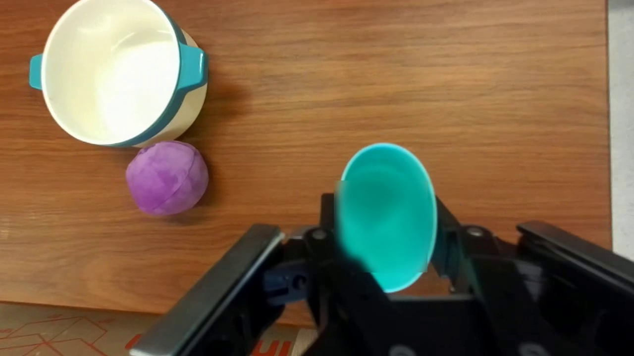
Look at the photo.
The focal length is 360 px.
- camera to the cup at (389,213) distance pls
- 5.8 inches
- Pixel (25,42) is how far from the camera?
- 14.8 inches
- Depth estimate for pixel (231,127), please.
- 13.3 inches
